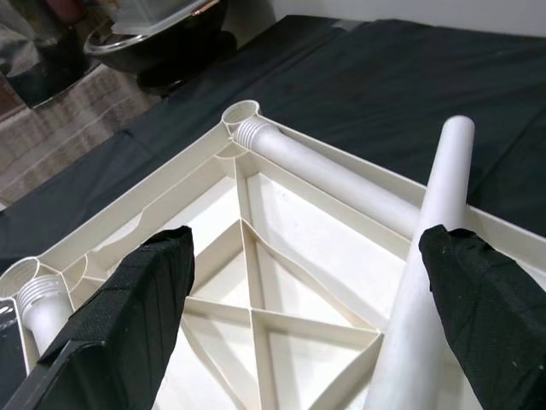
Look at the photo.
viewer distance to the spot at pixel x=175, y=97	0.62 metres
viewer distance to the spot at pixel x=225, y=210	0.35 metres
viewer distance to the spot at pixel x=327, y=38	0.58 metres
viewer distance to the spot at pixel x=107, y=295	0.07 metres
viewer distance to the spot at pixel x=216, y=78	0.62 metres
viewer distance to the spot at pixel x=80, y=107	0.96 metres
